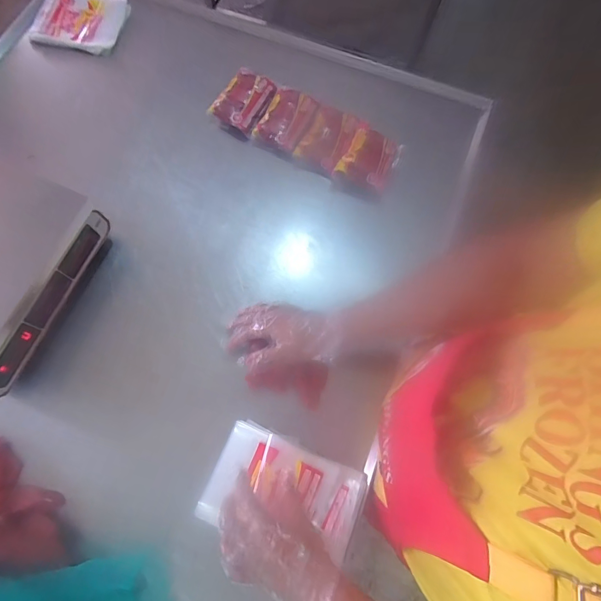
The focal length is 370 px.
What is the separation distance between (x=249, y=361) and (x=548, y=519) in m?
0.42

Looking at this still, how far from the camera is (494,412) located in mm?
292

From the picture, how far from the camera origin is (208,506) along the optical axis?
1.718 feet

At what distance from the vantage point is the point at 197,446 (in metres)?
0.62

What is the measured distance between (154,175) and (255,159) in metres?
0.21

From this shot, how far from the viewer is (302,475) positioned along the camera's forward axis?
56.0cm

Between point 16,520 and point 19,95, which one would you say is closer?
point 16,520

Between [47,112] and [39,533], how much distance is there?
0.85 meters

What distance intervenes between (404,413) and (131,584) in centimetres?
47.3

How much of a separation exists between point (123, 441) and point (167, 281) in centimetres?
29.4

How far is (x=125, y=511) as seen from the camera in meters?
0.54

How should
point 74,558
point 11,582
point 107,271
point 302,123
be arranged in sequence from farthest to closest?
point 302,123, point 107,271, point 74,558, point 11,582

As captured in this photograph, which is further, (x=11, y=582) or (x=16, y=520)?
(x=16, y=520)

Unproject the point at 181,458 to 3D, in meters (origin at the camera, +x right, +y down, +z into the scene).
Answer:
(-0.207, 0.272, 0.609)

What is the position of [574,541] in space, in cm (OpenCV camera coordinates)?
(15.5, 13.7, 21.0)

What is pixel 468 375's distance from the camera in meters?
0.33

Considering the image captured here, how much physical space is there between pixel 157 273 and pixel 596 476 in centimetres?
66.3

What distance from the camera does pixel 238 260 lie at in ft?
2.32

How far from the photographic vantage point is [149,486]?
57.2 centimetres

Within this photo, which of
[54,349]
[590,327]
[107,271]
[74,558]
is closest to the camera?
[590,327]

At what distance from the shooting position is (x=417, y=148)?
0.97 meters

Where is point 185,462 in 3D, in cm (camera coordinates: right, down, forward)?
(-19.9, 27.9, 60.8)

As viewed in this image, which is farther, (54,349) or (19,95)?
(19,95)
